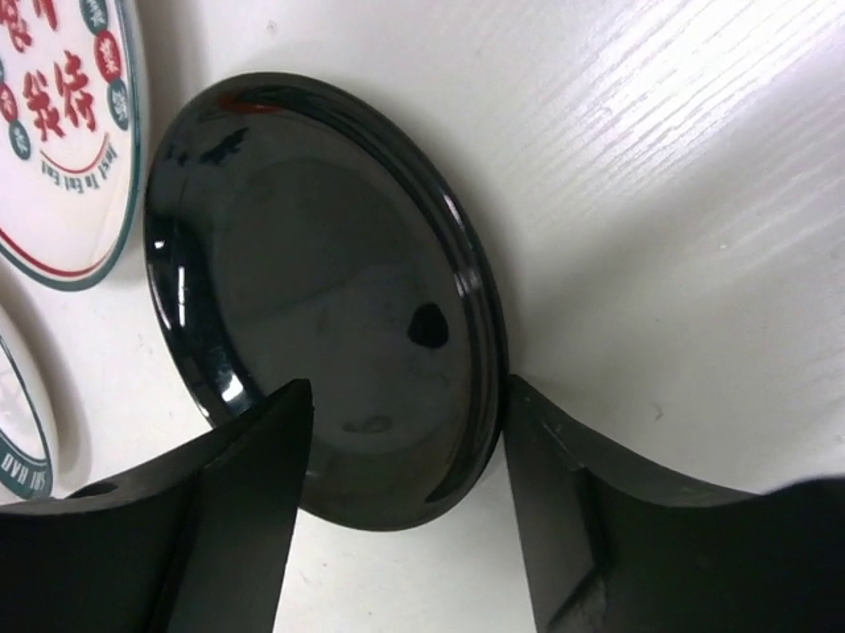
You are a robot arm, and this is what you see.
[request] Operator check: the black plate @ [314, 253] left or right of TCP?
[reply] Left.
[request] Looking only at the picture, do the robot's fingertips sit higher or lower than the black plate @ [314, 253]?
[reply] Lower.
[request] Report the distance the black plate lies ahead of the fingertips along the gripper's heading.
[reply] About 0.037m.
